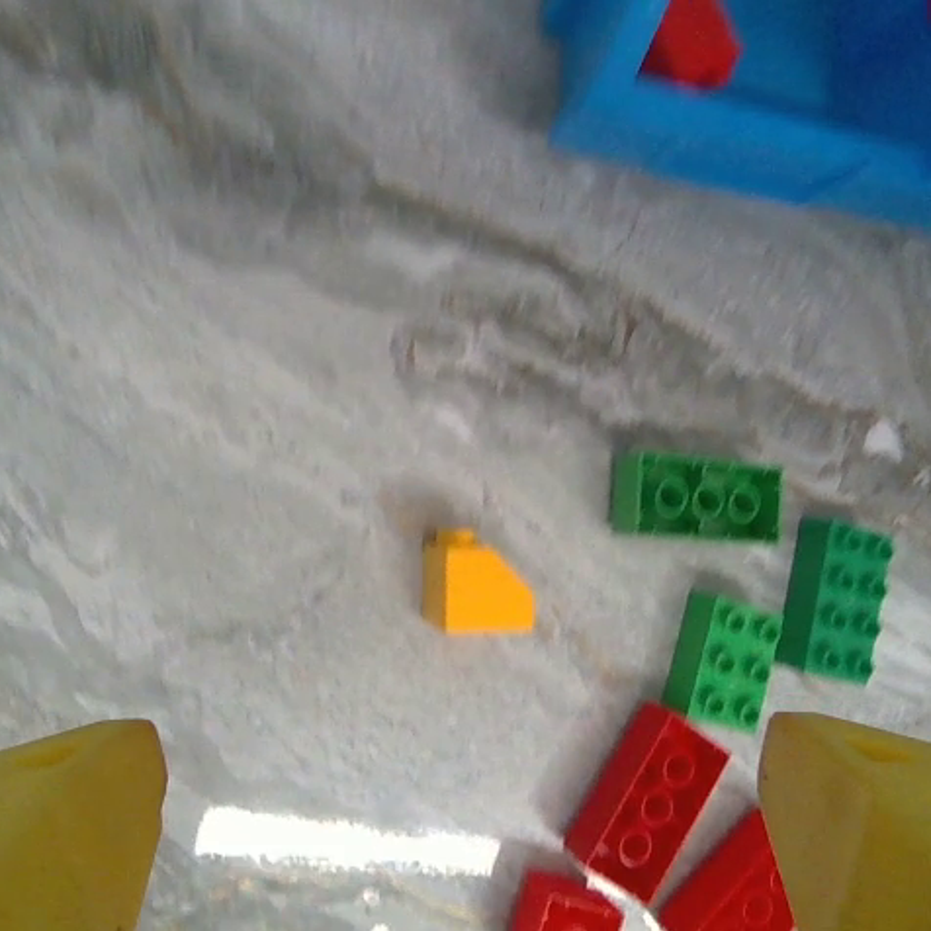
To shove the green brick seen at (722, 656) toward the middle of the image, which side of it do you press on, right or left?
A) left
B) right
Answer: B
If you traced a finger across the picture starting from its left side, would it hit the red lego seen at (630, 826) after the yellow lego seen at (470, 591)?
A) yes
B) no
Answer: A
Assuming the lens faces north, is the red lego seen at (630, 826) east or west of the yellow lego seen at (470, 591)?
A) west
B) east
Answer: B
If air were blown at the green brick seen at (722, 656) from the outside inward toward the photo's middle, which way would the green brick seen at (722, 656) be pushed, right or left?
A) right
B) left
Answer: B
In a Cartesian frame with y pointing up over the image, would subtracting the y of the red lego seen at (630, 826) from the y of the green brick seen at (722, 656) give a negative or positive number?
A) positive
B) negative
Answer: A
